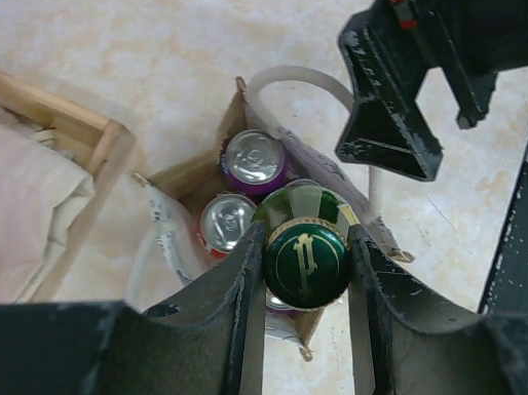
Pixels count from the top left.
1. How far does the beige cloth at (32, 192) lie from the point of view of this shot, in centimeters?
The beige cloth at (32, 192) sits about 36.1 centimeters away.
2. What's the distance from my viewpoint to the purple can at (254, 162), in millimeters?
The camera is 378 millimeters from the purple can at (254, 162).
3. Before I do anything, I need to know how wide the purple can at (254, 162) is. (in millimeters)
Around 60 millimeters, I'd say.
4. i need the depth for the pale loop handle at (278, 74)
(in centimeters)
Depth: 27.2 centimeters.
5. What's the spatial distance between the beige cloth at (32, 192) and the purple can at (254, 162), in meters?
About 0.203 meters apart.
